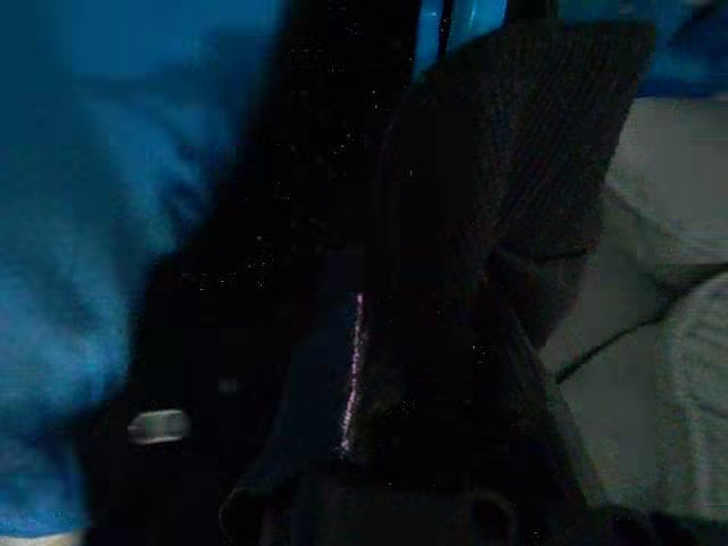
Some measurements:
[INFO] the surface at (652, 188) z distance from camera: 32.4 cm
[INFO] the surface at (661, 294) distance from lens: 32.3 cm
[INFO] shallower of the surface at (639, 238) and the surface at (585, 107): The surface at (585, 107)
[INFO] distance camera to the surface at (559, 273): 8.7 cm
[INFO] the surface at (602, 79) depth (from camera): 6.4 cm
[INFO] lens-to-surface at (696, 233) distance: 29.2 cm
